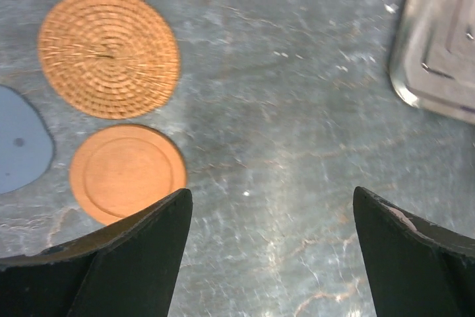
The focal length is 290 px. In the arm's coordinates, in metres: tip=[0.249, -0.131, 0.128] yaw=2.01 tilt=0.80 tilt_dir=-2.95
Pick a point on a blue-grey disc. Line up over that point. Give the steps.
Blue-grey disc: pixel (14, 149)
Spot straight below the gripper: (240, 165)
Offset right in the image ≈ -0.175 m
Offset up in the image ≈ 0.019 m
Image right, in the arm's axes = (cos(yaw), sin(yaw)) = (cos(2.01), sin(2.01)) = (-0.425, 0.905)
Image up, in the arm's axes = (-sin(yaw), cos(yaw)) = (-0.905, -0.425)
Move = offset right × image right + offset up × image up = -0.175 × (-0.425, 0.905) + 0.019 × (-0.905, -0.425) = (0.057, -0.166) m
New position = tip + move = (0.249, -0.131) + (0.057, -0.166) = (0.306, -0.297) m
Length of the move = √(0.057² + (-0.166)²) = 0.176 m
Lined up already (within 0.02 m)? 0.176 ≥ 0.02, so no
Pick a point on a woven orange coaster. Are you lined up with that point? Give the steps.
Woven orange coaster: pixel (109, 57)
Spot straight below the gripper: (240, 165)
Offset right in the image ≈ -0.102 m
Offset up in the image ≈ 0.091 m
Image right, in the arm's axes = (cos(yaw), sin(yaw)) = (cos(2.01), sin(2.01)) = (-0.425, 0.905)
Image up, in the arm's axes = (-sin(yaw), cos(yaw)) = (-0.905, -0.425)
Move = offset right × image right + offset up × image up = -0.102 × (-0.425, 0.905) + 0.091 × (-0.905, -0.425) = (-0.039, -0.131) m
New position = tip + move = (0.249, -0.131) + (-0.039, -0.131) = (0.210, -0.262) m
Length of the move = √((-0.039)² + (-0.131)²) = 0.137 m
Lined up (within 0.02 m)? 0.137 ≥ 0.02, so no
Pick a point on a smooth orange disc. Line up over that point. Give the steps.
Smooth orange disc: pixel (127, 172)
Spot straight below the gripper: (240, 165)
Offset right in the image ≈ -0.096 m
Offset up in the image ≈ -0.001 m
Image right, in the arm's axes = (cos(yaw), sin(yaw)) = (cos(2.01), sin(2.01)) = (-0.425, 0.905)
Image up, in the arm's axes = (-sin(yaw), cos(yaw)) = (-0.905, -0.425)
Move = offset right × image right + offset up × image up = -0.096 × (-0.425, 0.905) + (-0.001) × (-0.905, -0.425) = (0.042, -0.086) m
New position = tip + move = (0.249, -0.131) + (0.042, -0.086) = (0.291, -0.217) m
Length of the move = √(0.042² + (-0.086)²) = 0.096 m
Lined up already (within 0.02 m)? 0.096 ≥ 0.02, so no
